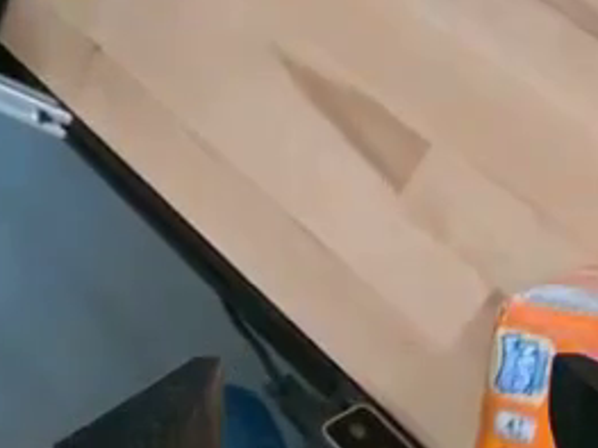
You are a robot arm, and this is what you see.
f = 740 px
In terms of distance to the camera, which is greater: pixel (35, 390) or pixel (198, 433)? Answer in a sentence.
In terms of distance to the camera, between pixel (35, 390) and pixel (198, 433) the larger belongs to pixel (35, 390).

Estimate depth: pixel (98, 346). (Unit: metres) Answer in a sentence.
Pixel (98, 346) sits 1.75 meters from the camera.

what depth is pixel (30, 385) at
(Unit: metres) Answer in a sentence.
From the viewpoint of this photo, pixel (30, 385) is 1.91 meters away.

